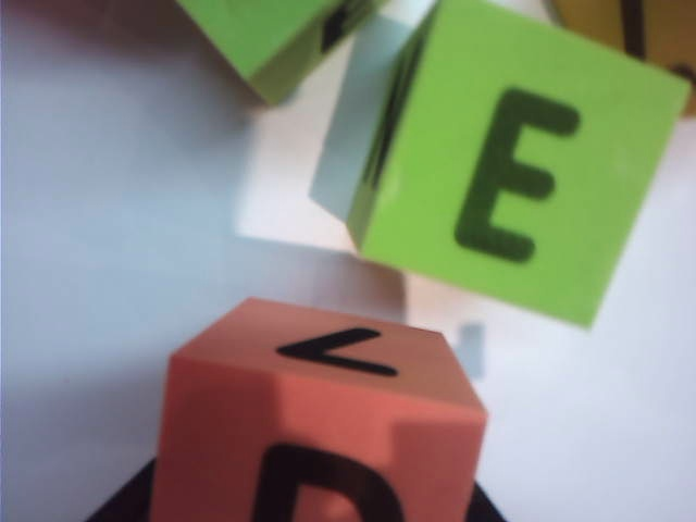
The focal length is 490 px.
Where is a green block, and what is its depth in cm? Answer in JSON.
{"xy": [523, 135], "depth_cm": 9.3}
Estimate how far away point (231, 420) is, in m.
0.078
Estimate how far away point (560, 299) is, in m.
0.100
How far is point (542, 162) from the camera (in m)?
0.094
